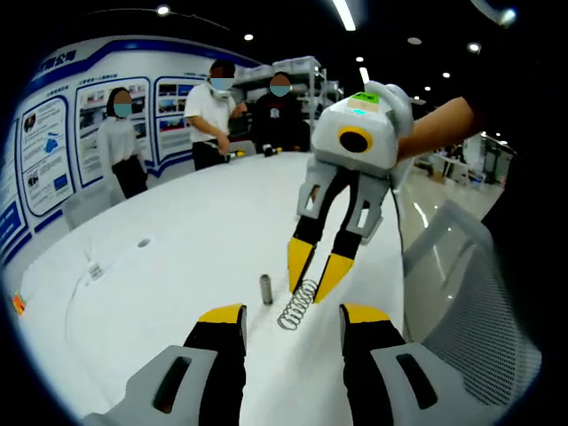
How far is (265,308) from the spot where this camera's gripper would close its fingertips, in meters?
0.169

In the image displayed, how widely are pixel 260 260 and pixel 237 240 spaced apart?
0.092 metres

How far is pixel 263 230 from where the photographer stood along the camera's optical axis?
462 mm

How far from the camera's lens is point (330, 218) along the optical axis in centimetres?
51.6

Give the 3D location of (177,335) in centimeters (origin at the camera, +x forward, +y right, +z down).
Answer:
(19.8, -16.2, 17.1)

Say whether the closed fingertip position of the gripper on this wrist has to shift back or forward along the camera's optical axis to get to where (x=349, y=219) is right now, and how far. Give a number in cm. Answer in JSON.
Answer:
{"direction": "forward", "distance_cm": 4.3}

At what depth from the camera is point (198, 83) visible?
185.2 cm

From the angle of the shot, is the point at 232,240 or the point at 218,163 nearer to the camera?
the point at 232,240

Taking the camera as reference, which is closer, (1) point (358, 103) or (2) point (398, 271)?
(1) point (358, 103)

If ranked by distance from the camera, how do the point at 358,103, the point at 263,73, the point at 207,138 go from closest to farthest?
1. the point at 358,103
2. the point at 207,138
3. the point at 263,73

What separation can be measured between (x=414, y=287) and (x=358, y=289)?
0.431ft

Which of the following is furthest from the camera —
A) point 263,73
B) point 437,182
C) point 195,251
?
point 437,182

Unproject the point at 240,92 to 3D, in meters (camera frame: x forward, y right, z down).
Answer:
(2.606, -0.816, -2.116)

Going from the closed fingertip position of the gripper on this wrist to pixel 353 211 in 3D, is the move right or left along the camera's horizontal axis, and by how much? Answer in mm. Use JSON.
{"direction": "right", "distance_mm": 53}

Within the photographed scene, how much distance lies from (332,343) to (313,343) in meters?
0.025

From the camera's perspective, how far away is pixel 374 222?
152 millimetres

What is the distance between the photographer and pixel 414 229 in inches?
69.45

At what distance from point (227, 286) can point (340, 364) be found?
219 millimetres

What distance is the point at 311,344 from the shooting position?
0.204 m

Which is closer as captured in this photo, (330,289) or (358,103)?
(358,103)

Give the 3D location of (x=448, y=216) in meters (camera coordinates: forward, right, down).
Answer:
(0.264, 0.306, -0.001)

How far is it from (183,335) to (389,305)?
31.9 cm

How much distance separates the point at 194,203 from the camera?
62.4cm

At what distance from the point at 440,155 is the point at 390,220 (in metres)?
5.033

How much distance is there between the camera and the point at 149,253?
1.176 ft

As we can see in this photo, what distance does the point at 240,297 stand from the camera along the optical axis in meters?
0.277

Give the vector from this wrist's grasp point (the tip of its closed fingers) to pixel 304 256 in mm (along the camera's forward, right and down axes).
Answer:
(39, 10, -26)
